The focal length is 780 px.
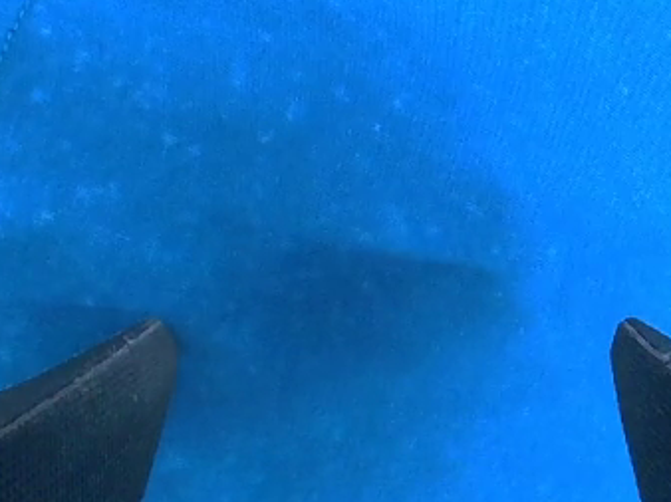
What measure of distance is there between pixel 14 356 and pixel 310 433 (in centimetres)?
6.0

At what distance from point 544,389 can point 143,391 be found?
9.0 centimetres

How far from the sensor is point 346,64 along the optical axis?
0.496ft

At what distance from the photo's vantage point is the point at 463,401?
6.81 inches

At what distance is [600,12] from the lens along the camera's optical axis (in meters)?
0.159

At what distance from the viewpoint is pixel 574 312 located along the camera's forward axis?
17.4 cm

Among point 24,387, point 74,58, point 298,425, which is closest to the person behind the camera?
point 24,387

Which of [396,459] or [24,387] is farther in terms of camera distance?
[396,459]

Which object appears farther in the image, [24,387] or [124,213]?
[124,213]

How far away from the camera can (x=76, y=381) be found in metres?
0.116

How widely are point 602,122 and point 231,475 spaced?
11.0 cm

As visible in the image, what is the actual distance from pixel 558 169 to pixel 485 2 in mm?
39

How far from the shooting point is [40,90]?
0.142 m

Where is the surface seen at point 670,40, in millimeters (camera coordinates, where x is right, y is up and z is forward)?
(74, 47, 164)

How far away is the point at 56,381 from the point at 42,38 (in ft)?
0.202

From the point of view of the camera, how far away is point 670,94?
6.56 inches

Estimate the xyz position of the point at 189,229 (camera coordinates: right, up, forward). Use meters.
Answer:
(-0.027, 0.004, 0.152)

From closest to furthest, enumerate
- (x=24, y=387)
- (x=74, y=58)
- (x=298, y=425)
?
1. (x=24, y=387)
2. (x=74, y=58)
3. (x=298, y=425)

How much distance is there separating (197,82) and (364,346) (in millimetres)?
63

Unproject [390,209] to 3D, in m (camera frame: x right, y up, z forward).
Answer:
(0.011, 0.009, 0.160)

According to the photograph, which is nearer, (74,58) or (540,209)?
(74,58)

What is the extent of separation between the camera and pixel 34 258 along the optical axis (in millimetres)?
148

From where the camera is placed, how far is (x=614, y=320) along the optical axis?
0.177m
